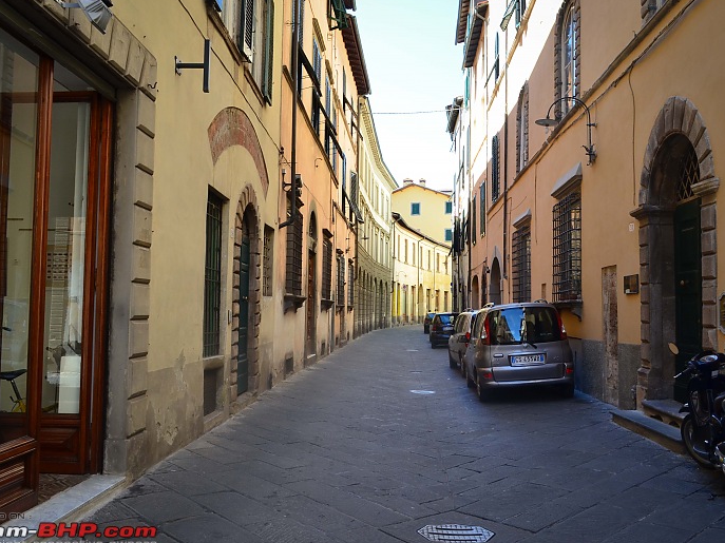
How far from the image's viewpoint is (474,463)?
6308mm

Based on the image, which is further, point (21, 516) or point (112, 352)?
point (112, 352)

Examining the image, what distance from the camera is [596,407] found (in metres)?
9.32

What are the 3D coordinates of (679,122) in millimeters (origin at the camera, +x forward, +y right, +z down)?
(7022, 3321, -1561)

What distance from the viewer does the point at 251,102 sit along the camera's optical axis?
32.3 feet

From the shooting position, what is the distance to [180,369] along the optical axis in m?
6.62

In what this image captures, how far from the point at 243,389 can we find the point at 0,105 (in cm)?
599

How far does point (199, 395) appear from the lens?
23.6 feet

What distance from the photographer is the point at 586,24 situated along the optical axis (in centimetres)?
1055

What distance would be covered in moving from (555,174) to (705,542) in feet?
30.9

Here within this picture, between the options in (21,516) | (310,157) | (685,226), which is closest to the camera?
(21,516)

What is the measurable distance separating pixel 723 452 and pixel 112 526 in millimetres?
4229

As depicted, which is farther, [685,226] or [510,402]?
[510,402]

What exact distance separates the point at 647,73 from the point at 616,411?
414cm

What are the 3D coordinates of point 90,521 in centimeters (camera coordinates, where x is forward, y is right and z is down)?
(439, -174, 160)

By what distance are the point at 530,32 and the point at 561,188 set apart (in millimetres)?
5168

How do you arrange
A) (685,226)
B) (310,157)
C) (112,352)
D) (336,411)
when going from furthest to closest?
(310,157), (336,411), (685,226), (112,352)

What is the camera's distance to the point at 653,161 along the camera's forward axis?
7782mm

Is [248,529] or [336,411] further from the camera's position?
[336,411]

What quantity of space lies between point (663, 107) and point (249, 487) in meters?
5.91

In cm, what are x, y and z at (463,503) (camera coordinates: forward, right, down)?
(498, 75, 171)

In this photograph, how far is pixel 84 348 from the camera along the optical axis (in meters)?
5.30

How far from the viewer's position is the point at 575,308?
11072 mm
